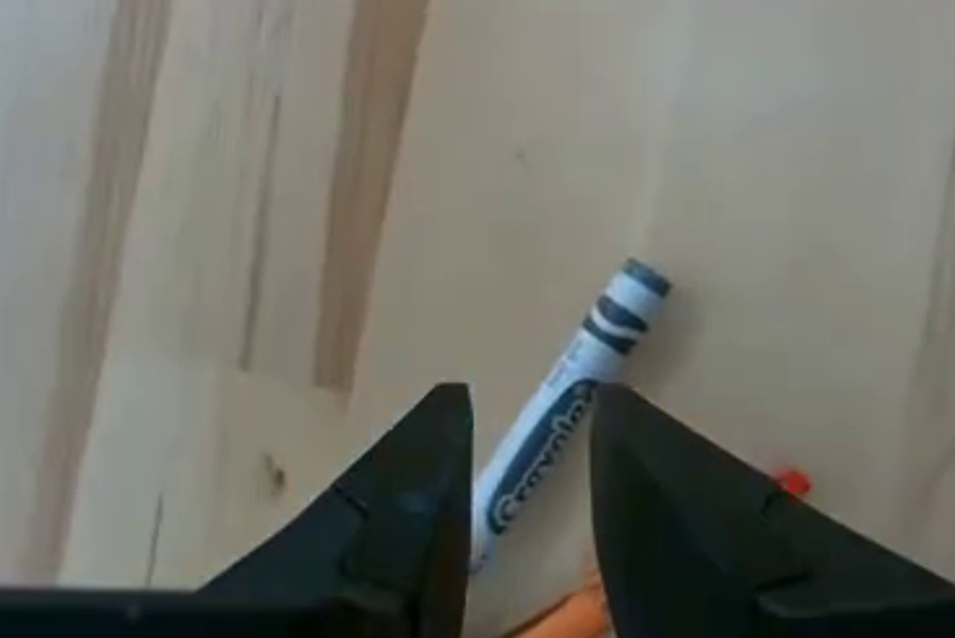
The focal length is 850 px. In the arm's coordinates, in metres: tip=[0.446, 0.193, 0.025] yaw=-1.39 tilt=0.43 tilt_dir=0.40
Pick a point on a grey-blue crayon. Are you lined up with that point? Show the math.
Grey-blue crayon: pixel (591, 350)
Where the gripper would land: (540, 411)
Offset right in the picture: about 0.008 m
Offset up in the picture: about 0.010 m
Picture right, in the arm's axes = (cos(yaw), sin(yaw)) = (cos(-1.39), sin(-1.39)) = (0.180, -0.984)
Picture up, in the arm's axes = (-sin(yaw), cos(yaw)) = (0.984, 0.180)
Move = offset right * picture right + offset up * picture up = 0.008 * (0.180, -0.984) + 0.010 * (0.984, 0.180) = (0.011, -0.006) m
Goal = tip + move = (0.446, 0.193) + (0.011, -0.006) = (0.457, 0.187) m
Distance to move = sqrt(0.011^2 + (-0.006)^2) = 0.013 m
Lined up (within 0.02 m)? 0.013 < 0.02, so yes
